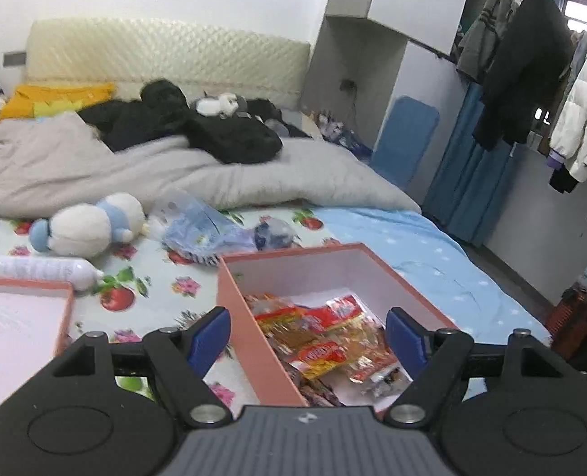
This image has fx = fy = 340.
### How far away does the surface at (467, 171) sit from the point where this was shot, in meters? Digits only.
2.305

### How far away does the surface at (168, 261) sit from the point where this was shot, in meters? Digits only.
0.684

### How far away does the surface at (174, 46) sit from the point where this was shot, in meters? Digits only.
1.689

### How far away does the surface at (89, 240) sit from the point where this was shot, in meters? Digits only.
0.560

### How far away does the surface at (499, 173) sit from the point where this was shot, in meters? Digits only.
2.087

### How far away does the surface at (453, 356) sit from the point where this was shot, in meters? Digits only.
0.084

